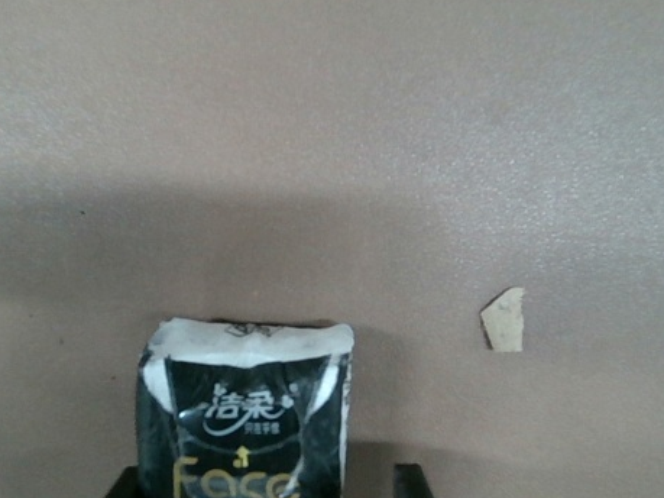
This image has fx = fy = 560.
**Question:** Checking: how far is the spot at pixel x=116, y=96 from the black wrapper at x=245, y=469? Tell me briefly.
**Answer:** ~10.5 cm

**Question:** Estimate the distance from the camera to the black wrapper at x=245, y=469. Tell me briefly.
**Answer:** Estimated at 12.4 cm.

**Question:** How far away from the viewer does the pale scrap at x=502, y=319 sit? Answer in a sentence.
**Answer:** It's roughly 15.7 cm from the lens.

**Question:** Estimate how far the spot at pixel x=479, y=332 lies from the spot at pixel x=372, y=61 in the physical scene. Answer in a sentence.
**Answer:** It comes to 7.9 cm.

**Question:** In this image, is the spot at pixel x=479, y=332 over 10 cm away from the camera?
**Answer:** yes

